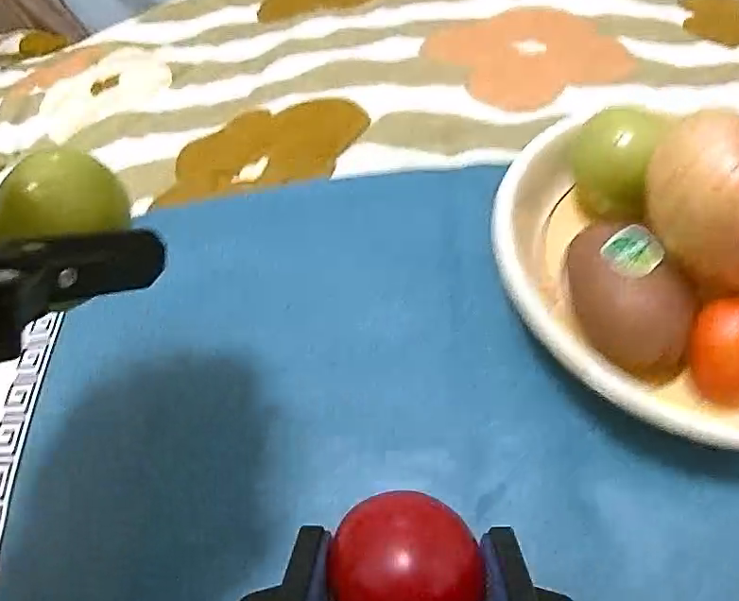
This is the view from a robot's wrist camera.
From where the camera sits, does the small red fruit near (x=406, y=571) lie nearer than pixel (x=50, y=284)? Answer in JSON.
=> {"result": true}
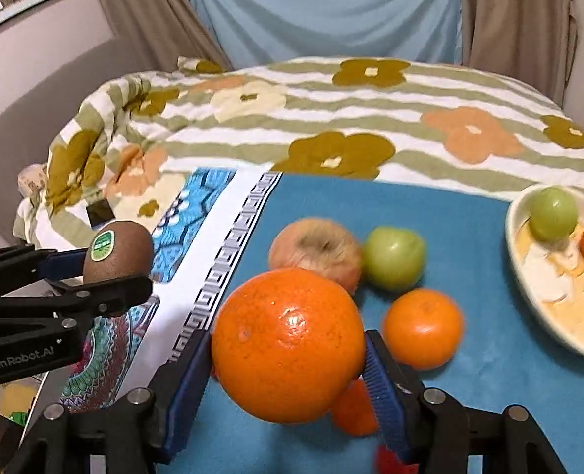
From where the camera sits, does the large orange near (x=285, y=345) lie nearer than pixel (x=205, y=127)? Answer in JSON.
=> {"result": true}
